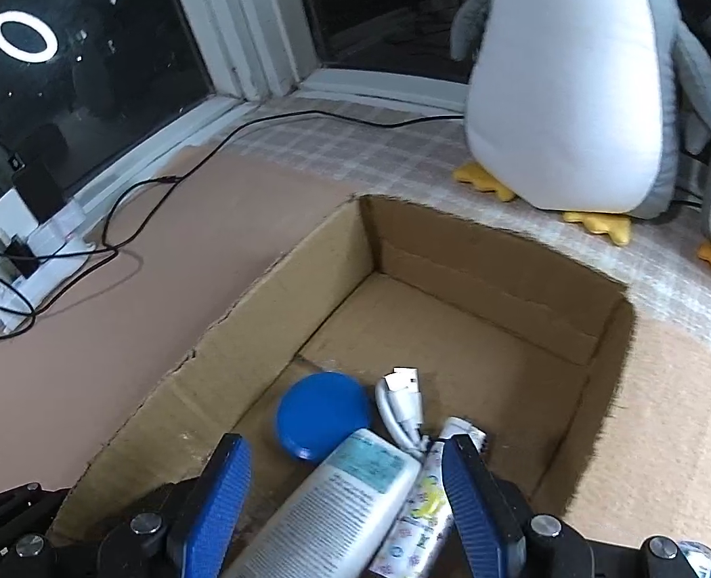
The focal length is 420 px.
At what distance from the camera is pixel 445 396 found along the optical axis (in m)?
0.212

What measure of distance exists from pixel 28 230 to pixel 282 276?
34.0cm

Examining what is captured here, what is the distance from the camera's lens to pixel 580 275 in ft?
0.593

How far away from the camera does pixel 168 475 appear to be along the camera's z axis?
194 millimetres

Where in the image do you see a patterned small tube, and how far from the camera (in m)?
[421, 525], 0.152 m

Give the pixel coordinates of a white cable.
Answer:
(401, 406)

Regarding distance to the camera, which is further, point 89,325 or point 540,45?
point 89,325

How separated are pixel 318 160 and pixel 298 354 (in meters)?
0.235

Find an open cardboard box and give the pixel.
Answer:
[602,397]

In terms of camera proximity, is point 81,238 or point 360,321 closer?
point 360,321

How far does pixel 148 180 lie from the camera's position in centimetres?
44.2

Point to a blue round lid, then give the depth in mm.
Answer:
(323, 417), 202 mm

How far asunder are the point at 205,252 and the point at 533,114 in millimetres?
279

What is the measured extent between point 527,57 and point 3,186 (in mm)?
491

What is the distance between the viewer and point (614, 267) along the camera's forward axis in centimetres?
25.7

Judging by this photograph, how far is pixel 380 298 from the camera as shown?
0.263 meters

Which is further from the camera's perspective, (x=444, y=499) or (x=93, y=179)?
(x=93, y=179)

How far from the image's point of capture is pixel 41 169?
33.8 centimetres

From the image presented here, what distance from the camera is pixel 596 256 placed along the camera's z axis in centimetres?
26.6

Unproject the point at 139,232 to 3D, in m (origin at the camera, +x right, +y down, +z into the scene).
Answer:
(-0.221, -0.064, 0.390)

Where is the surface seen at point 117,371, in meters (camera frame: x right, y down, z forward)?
(-0.179, 0.058, 0.274)
